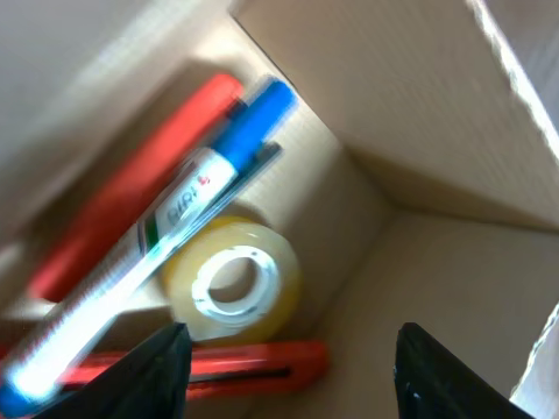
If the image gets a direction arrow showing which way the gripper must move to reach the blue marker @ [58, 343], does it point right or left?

left

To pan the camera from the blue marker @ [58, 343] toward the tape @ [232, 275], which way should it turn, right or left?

right

